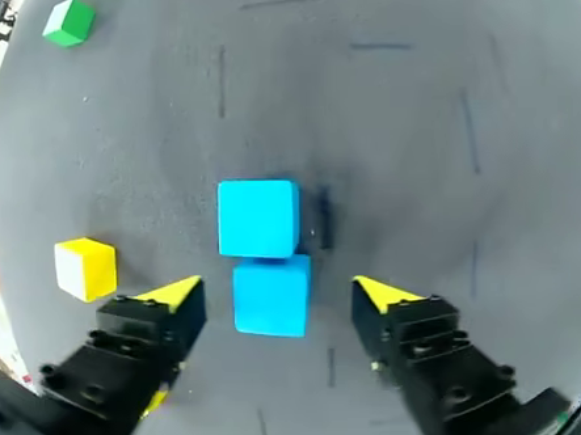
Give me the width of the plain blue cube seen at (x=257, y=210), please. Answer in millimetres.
31 millimetres.
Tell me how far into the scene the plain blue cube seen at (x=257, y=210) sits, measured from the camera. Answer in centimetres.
10.5 centimetres.
